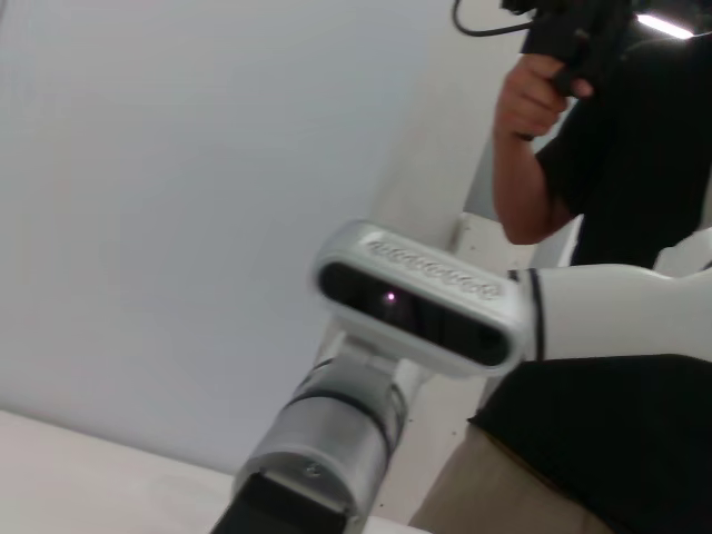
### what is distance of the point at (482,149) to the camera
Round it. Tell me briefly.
I'd say 140 cm.

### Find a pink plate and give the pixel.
The camera can't see the pink plate from here.

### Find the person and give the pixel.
(623,124)

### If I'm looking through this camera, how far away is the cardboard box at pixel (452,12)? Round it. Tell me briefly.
There isn't a cardboard box in this view.

